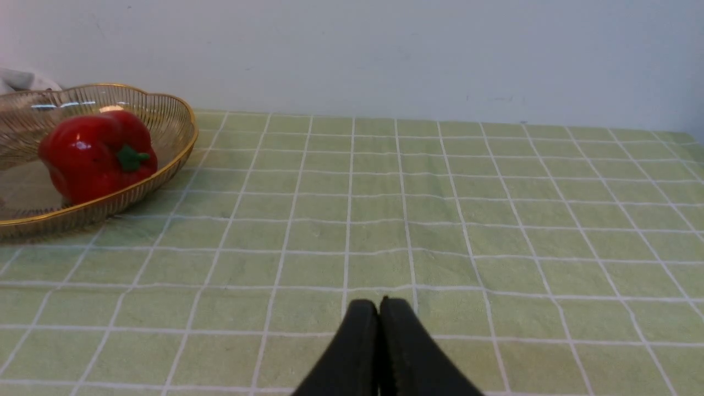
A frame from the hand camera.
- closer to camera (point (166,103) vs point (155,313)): point (155,313)
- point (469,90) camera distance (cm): 57.3
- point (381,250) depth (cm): 37.8
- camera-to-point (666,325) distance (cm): 32.8
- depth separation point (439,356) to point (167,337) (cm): 21.1
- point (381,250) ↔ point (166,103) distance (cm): 29.0
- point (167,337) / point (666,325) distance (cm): 31.6
